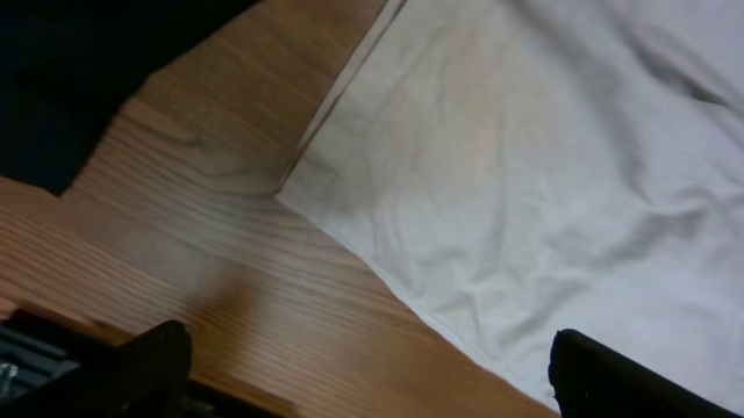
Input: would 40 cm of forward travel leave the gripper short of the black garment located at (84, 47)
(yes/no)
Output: No
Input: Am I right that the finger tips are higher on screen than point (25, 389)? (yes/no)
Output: Yes.
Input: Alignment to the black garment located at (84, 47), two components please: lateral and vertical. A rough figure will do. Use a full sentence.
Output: You point straight at the black garment located at (84, 47) after moving 16 cm to the left and 6 cm up.
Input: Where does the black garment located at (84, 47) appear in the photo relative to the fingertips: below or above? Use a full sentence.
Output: The black garment located at (84, 47) appears above the fingertips in the photo.
